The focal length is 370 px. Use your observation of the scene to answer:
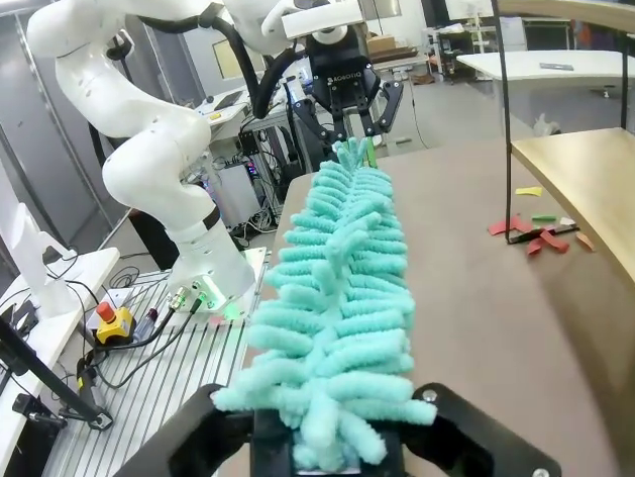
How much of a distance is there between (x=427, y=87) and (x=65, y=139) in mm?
4363

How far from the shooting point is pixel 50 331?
679 mm

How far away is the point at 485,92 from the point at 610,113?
174.9cm

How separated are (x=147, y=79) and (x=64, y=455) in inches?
191.51

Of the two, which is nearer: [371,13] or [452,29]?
[452,29]

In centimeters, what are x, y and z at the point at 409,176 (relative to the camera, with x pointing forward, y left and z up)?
(72.6, -18.9, 12.8)

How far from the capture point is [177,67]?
469.6 centimetres

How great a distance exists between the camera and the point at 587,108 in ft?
8.028

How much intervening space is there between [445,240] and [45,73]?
3.824 meters

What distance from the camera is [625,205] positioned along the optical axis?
250 mm

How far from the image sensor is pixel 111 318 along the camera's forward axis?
0.740m

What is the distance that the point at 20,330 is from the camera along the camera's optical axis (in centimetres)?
69.1

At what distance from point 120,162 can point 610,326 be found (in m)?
0.747

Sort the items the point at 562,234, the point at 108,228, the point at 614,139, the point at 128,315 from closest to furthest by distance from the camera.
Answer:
the point at 614,139, the point at 562,234, the point at 128,315, the point at 108,228

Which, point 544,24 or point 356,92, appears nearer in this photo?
point 356,92

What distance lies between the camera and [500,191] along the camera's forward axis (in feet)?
1.973

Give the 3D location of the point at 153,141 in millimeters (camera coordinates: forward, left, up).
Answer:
(578, 286, 170)

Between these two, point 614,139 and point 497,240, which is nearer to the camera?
point 614,139

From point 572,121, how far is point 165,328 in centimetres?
307.4

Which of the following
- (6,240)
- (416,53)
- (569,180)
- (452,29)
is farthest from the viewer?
(452,29)

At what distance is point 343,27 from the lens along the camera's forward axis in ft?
1.102

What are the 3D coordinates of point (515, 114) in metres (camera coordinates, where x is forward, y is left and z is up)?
(2.609, -1.648, 1.044)

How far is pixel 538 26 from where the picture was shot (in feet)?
14.625
